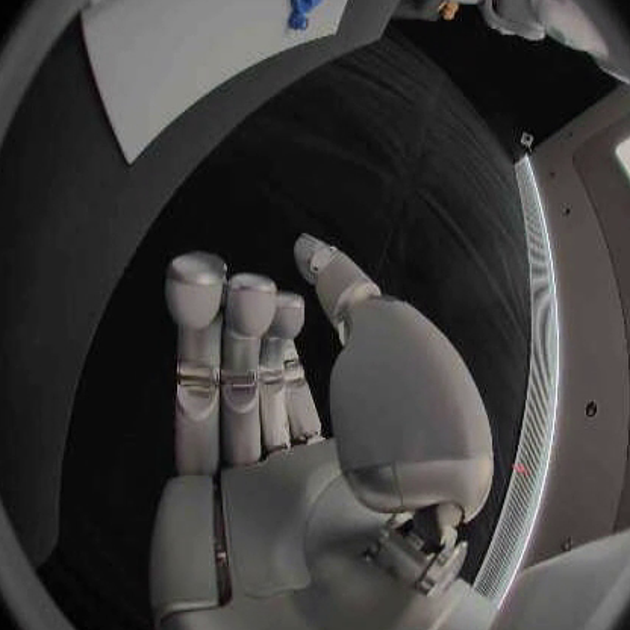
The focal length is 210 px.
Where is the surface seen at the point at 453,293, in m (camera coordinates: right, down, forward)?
(0.702, -0.095, 0.888)

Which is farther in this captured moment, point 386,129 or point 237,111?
point 386,129

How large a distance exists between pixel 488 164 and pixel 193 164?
2099mm

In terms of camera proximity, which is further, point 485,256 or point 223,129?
point 485,256

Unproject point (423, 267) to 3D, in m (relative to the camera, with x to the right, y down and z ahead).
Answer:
(0.484, -0.175, 0.828)

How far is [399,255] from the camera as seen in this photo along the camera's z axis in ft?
2.574

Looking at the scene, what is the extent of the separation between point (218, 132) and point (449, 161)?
1.366 metres

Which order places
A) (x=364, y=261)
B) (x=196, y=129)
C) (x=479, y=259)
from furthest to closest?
(x=479, y=259)
(x=364, y=261)
(x=196, y=129)

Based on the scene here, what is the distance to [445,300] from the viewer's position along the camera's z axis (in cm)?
86.5

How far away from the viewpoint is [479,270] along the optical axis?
983 millimetres

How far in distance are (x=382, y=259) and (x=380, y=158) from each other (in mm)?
397

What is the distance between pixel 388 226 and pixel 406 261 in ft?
0.463

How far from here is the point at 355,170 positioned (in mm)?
735

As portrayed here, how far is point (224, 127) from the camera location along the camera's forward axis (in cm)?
20.0

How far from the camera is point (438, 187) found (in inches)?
35.95

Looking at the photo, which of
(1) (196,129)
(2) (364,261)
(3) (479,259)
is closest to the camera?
(1) (196,129)

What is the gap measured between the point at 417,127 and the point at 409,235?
2.052 ft

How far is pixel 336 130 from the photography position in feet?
2.376

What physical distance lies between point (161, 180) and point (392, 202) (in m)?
0.850

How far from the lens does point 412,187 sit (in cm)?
84.3

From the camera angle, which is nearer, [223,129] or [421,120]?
[223,129]

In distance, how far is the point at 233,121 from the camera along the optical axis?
207 mm

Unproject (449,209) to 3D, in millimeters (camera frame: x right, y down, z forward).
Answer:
(737, -477, 928)
